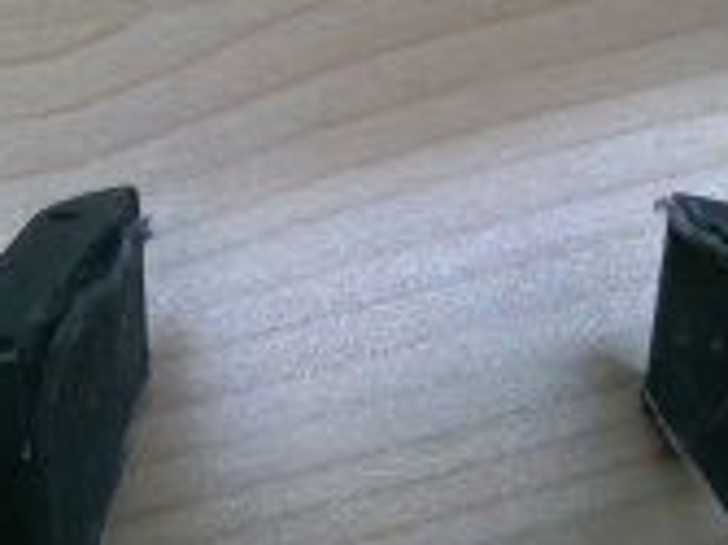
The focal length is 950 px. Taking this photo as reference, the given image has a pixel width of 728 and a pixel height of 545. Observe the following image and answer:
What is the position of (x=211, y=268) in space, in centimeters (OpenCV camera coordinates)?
(-1.9, -0.1, 11.5)

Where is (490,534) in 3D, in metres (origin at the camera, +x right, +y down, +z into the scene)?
(0.013, 0.028, 0.104)

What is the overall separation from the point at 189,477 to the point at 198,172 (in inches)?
1.55

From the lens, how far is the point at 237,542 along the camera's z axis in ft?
0.333

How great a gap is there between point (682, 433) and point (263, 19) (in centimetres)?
7.8

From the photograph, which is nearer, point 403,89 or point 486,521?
point 486,521

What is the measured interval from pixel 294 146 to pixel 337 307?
24 millimetres

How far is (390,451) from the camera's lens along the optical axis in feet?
0.351

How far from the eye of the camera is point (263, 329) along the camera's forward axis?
112 millimetres

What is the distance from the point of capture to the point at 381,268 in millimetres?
117

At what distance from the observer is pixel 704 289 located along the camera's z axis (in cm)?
8.6

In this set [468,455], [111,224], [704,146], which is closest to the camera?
[111,224]

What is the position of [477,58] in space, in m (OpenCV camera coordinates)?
(0.016, -0.030, 0.132)

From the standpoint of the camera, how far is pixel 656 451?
109mm

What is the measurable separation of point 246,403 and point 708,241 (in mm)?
52

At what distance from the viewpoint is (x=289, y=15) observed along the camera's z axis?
0.134m

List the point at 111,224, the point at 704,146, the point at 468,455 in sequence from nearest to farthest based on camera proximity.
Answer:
the point at 111,224, the point at 468,455, the point at 704,146

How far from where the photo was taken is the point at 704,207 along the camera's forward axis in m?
0.091

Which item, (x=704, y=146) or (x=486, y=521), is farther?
(x=704, y=146)

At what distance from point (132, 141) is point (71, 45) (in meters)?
0.019

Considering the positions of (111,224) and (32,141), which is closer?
(111,224)

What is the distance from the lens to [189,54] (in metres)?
0.130
